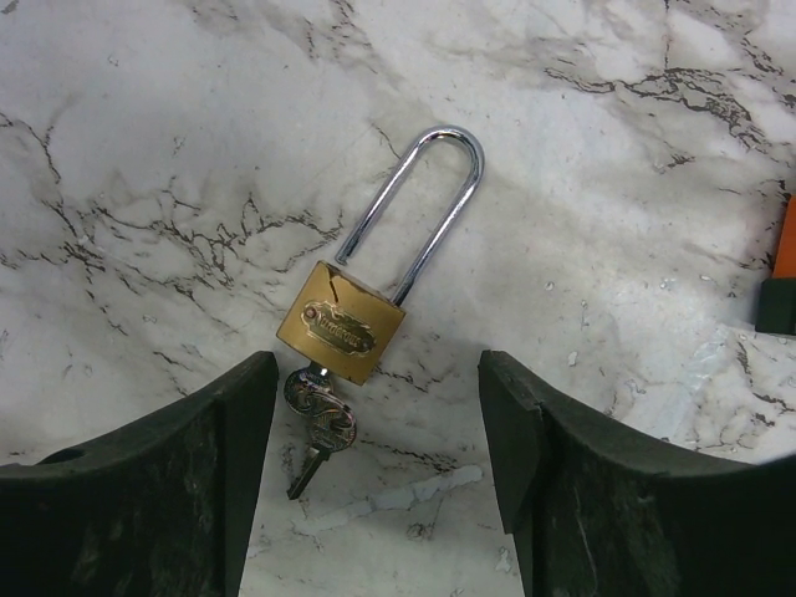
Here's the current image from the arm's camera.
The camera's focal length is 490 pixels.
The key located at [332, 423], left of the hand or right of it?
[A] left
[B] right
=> [A]
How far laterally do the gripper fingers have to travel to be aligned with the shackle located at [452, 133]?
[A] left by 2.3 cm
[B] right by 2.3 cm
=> [B]
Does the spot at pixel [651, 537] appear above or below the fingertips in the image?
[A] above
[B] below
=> [B]
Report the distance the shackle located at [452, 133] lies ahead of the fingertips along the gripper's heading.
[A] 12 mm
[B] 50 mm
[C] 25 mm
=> [B]
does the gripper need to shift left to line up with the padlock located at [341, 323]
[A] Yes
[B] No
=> [A]
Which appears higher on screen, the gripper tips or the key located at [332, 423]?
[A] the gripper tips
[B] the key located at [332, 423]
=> [A]
